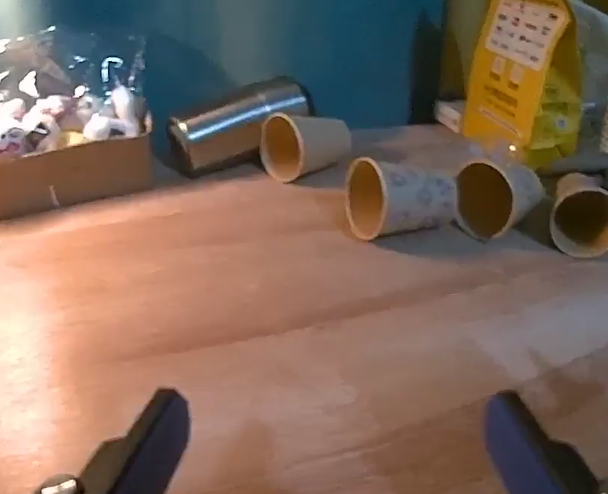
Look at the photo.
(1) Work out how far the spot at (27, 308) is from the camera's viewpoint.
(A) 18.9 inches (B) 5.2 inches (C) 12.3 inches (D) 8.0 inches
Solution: (C) 12.3 inches
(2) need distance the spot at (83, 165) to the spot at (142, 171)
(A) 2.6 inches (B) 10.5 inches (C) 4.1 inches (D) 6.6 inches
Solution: (A) 2.6 inches
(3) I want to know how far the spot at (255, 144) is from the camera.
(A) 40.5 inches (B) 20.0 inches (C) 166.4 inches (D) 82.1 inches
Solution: (B) 20.0 inches
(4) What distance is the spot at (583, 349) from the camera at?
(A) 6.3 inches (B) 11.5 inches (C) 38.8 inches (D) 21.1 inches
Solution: (B) 11.5 inches
